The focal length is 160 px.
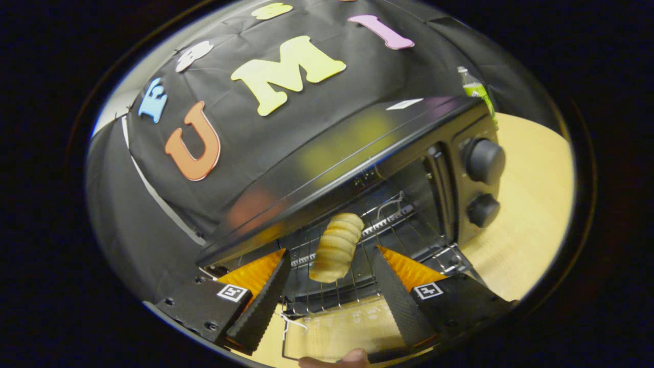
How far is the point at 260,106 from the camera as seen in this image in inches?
17.97

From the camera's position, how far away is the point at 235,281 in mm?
76

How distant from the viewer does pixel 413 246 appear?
6.84 inches

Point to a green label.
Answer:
(477, 89)

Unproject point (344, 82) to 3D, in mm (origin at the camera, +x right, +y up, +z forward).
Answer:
(42, 396, 442)

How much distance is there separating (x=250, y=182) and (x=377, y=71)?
0.65 metres

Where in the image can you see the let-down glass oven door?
[332, 327]

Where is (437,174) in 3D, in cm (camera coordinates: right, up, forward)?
(7.5, 1.0, 9.9)

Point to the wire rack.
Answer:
(357, 286)

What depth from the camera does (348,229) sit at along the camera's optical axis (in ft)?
0.59

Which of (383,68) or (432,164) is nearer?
(432,164)

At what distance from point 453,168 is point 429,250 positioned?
127 mm

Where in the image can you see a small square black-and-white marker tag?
(233, 293)

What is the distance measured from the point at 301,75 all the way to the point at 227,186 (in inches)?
20.80

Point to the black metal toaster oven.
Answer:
(388, 168)

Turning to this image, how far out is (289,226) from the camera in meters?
0.10

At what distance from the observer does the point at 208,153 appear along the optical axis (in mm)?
480

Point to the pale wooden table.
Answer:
(531, 204)

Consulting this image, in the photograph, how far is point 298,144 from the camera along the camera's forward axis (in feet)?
1.66

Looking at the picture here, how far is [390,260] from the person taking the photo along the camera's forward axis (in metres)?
0.11

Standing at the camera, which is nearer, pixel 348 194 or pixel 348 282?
pixel 348 194

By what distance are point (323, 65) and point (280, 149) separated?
38.1cm

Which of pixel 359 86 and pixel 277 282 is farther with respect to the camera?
pixel 359 86
